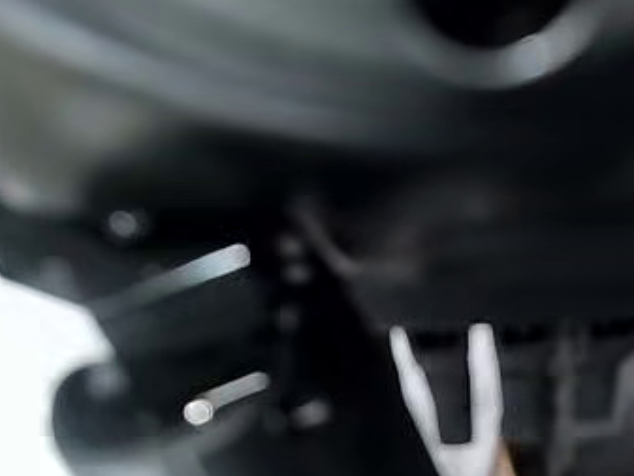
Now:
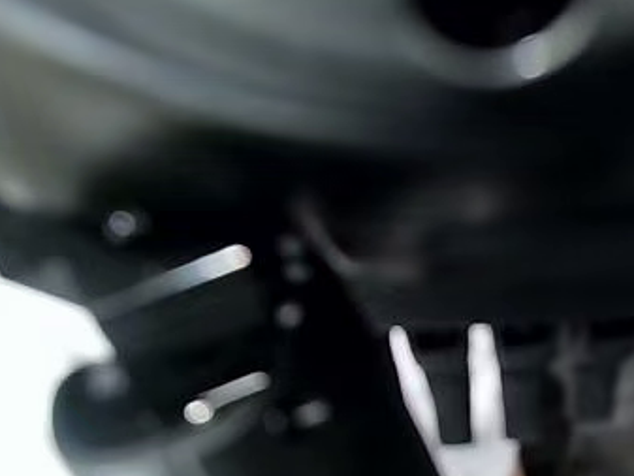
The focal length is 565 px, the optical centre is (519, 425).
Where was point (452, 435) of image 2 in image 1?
on the gripper
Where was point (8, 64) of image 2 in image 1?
on the gripper
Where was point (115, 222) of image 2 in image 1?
on the gripper
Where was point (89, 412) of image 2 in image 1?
on the gripper
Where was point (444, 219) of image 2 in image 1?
on the gripper
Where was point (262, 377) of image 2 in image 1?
on the gripper
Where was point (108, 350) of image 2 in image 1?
on the gripper
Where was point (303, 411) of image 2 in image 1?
on the gripper
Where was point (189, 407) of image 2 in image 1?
on the gripper
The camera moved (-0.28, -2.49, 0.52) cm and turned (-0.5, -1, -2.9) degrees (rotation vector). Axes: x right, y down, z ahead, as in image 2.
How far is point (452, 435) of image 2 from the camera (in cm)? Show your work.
In image 1: it moves with the camera, so can't triangulate
Depth ~ 15.4 cm
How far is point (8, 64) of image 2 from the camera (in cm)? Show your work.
In image 1: it moves with the camera, so can't triangulate
Depth ~ 4.0 cm
